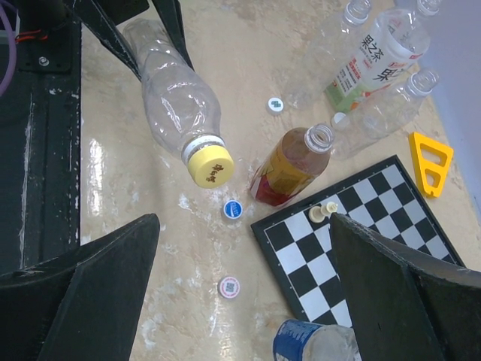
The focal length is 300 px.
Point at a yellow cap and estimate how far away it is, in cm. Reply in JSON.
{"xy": [211, 165], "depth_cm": 19.4}
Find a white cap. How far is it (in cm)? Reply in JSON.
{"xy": [228, 286], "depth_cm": 40.7}
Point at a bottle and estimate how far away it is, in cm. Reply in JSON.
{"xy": [183, 108], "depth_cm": 21.2}
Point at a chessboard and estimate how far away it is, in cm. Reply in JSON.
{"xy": [379, 197], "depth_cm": 50.5}
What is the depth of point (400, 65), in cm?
43.7
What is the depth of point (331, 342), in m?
0.257
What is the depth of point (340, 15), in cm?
38.5
